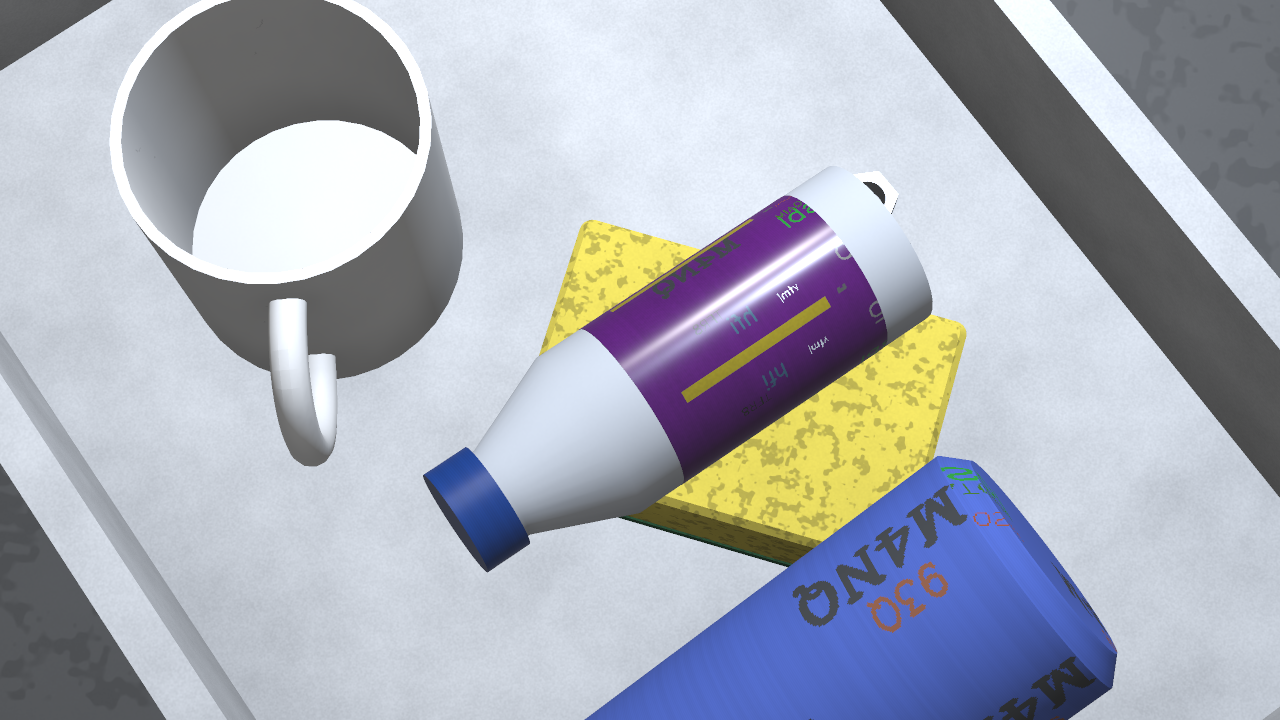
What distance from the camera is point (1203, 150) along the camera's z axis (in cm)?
67.8

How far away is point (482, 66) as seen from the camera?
684 millimetres

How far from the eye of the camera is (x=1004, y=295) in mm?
663

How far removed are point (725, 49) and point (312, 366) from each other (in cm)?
16.2

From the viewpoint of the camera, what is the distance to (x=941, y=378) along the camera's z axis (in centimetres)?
61.4

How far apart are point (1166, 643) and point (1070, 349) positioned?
0.294 feet

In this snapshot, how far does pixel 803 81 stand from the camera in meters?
0.682

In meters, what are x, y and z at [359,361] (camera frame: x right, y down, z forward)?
(-0.081, 0.000, 0.647)

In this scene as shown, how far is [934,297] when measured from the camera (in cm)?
66.3

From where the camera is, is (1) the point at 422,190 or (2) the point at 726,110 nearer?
(1) the point at 422,190

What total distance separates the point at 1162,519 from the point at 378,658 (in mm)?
228

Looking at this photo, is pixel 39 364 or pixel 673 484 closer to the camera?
pixel 673 484

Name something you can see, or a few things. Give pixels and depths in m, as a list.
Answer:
- mug (292, 187): 0.670 m

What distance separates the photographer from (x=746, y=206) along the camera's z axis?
67.1cm

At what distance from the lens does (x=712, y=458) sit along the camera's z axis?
22.75 inches

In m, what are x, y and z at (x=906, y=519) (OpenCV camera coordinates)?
(0.065, 0.039, 0.548)

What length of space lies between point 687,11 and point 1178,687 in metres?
0.249

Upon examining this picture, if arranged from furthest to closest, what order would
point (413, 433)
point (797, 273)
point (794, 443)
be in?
1. point (413, 433)
2. point (794, 443)
3. point (797, 273)
